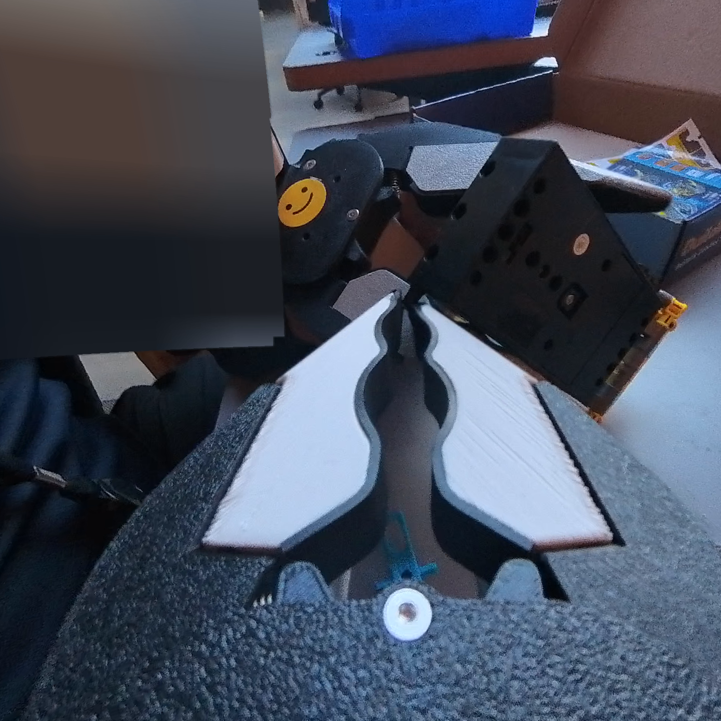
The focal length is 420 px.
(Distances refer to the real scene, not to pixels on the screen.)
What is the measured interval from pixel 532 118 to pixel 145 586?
0.633 m

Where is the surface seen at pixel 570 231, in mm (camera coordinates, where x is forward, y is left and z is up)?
(131, -71, 43)

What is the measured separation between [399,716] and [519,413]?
5.6cm

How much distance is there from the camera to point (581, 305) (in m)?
0.146

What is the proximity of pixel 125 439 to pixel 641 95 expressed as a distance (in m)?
0.630

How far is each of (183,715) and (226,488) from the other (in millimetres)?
33

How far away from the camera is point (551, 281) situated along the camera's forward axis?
0.137 metres

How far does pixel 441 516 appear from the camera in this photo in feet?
0.239

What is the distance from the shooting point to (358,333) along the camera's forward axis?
4.54 inches

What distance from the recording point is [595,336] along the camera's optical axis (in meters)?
0.154

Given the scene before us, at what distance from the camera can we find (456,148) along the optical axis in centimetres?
16.7

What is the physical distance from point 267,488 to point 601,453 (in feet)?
0.202

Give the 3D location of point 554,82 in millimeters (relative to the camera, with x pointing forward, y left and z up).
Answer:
(504, -254, 361)

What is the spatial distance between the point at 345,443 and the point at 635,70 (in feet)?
1.897

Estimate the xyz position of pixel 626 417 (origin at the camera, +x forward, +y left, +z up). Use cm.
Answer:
(22.2, -15.2, -3.2)

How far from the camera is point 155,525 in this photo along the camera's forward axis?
0.233 feet

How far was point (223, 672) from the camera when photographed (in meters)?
0.050

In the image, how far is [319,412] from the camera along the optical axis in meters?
0.090
